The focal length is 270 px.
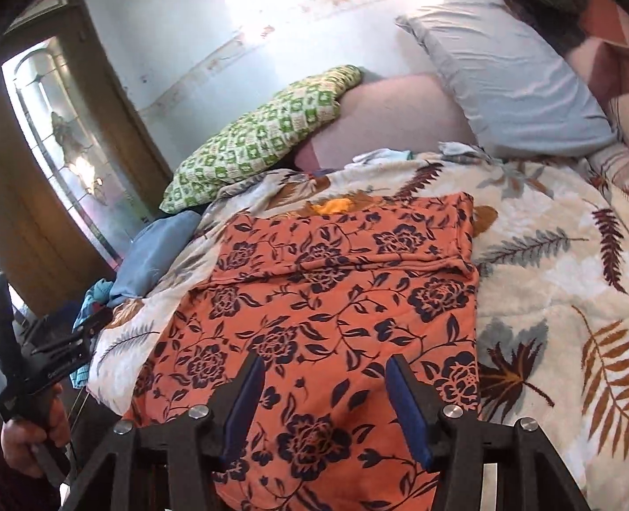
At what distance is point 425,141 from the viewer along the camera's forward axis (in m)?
0.588

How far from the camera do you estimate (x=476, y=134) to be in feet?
1.506

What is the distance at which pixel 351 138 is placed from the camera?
67.0cm

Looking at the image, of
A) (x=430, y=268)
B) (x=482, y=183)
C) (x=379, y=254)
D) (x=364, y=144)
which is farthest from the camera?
(x=364, y=144)

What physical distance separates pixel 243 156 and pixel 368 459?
2.459 ft

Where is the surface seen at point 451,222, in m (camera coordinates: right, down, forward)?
(0.195, -0.052, 0.354)

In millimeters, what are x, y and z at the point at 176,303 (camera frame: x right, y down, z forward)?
(-275, 89, 483)

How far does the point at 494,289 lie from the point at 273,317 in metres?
0.288

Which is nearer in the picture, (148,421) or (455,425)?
(455,425)

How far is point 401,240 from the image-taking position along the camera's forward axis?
14.97 inches

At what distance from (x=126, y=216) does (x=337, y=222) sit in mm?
1169

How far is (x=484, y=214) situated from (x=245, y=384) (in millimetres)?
434

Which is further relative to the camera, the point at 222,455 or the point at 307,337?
the point at 307,337

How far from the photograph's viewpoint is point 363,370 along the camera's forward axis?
0.239 meters

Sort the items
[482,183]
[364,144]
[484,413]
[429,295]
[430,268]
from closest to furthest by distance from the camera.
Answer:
1. [484,413]
2. [429,295]
3. [430,268]
4. [482,183]
5. [364,144]

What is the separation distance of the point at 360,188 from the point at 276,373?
440 mm

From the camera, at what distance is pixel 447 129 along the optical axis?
548 mm

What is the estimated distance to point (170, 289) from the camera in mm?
526

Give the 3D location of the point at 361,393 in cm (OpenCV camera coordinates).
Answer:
(4.3, 12.4, 22.1)

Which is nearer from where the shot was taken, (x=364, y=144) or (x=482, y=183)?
(x=482, y=183)

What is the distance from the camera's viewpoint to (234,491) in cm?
19.8

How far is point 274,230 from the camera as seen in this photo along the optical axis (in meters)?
0.525

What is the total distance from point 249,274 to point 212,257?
19.3 centimetres
